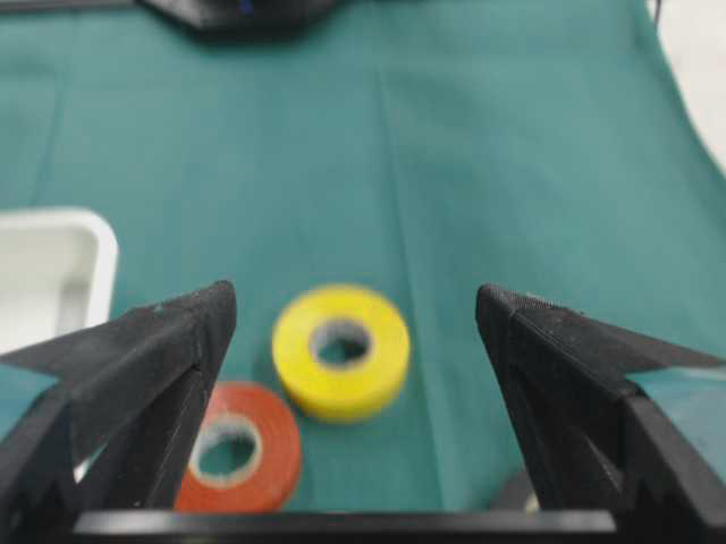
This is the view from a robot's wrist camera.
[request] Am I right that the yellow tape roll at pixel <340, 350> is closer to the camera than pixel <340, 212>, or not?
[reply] Yes
